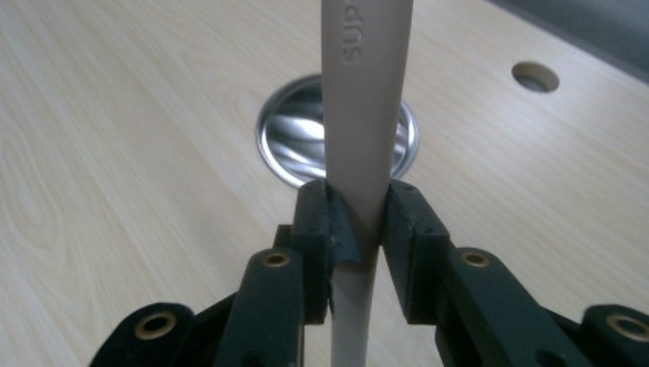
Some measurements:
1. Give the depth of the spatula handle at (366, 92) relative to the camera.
7.5 cm
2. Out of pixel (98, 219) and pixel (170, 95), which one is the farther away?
pixel (170, 95)
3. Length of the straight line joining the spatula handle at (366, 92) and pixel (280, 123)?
23.2 cm
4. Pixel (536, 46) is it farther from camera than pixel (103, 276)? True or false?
true
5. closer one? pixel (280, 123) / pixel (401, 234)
pixel (401, 234)
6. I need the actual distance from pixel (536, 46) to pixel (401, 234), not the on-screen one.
40.4 cm
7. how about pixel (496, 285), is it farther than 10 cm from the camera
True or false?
false
